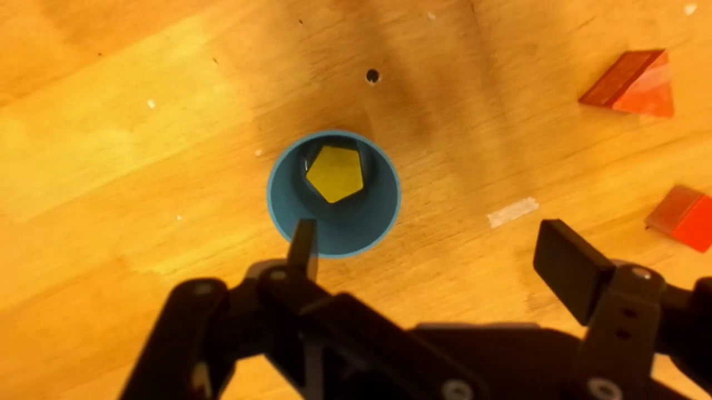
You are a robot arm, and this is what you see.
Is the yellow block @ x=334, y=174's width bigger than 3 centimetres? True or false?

True.

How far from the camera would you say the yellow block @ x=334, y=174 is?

0.315 metres.

